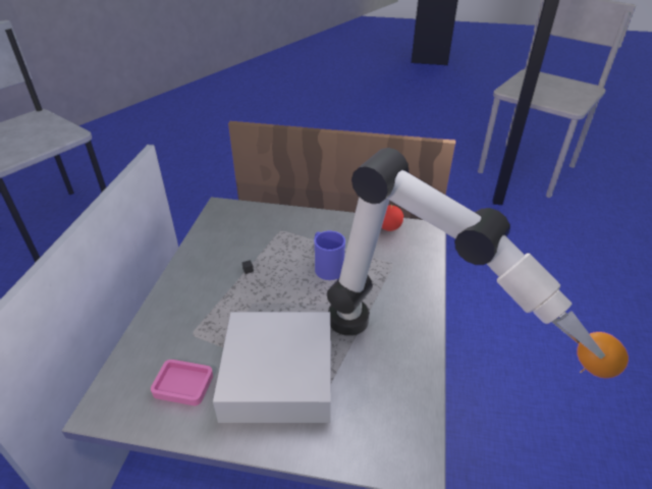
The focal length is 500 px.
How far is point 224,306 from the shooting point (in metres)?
1.170

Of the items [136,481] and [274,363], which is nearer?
[274,363]

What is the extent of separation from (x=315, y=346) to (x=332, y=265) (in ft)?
0.875

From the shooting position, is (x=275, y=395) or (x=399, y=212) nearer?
(x=275, y=395)

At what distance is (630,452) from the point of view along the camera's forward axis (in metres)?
1.524

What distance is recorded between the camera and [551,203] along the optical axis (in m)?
2.545

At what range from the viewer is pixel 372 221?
2.937ft

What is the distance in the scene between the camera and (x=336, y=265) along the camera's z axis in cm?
121.1

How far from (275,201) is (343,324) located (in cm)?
80.7

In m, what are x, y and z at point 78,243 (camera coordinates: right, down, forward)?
(-0.574, -0.001, 1.162)

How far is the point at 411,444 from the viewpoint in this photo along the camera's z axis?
0.908 m

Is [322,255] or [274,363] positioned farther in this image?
[322,255]

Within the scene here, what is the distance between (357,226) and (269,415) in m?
0.383

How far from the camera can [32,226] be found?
2385 millimetres

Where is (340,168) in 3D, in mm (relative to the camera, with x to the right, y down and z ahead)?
(49, -251, 1651)

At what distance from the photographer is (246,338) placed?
3.301ft

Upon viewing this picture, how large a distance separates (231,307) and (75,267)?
0.373 metres
